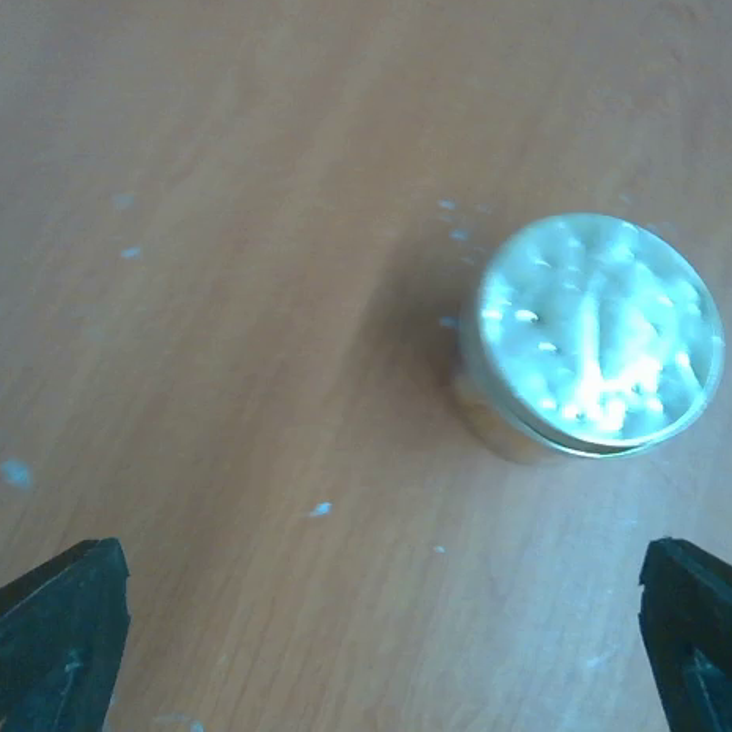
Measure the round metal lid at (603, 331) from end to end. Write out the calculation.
Real size ~ 8.3 cm
Endpoints: (475, 310), (722, 351)
Size in pixels = sqrt((722 - 475)**2 + (351 - 310)**2) = 250 px
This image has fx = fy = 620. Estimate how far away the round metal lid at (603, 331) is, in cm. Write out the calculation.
Depth = focal length * real size / size in pixels = 620 * 8.3 / 250 = 20.6 cm
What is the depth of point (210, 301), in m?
0.264
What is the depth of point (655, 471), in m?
0.260
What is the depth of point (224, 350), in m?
0.260
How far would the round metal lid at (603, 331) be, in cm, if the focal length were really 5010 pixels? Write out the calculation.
Depth = focal length * real size / size in pixels = 5010 * 8.3 / 250 = 166.3 cm
